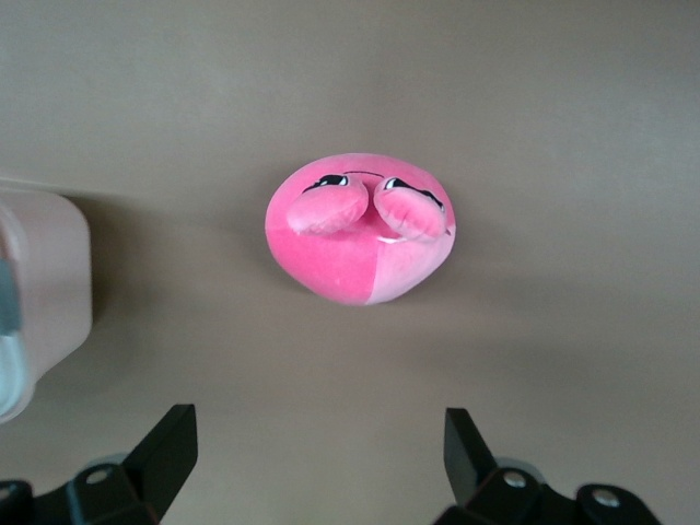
What translation of the gripper, in its own frame, lands the fingertips on the toy located at 356,254, in millimetres? Number only. Positive means right and up and forward.
=> [15, 46, 195]
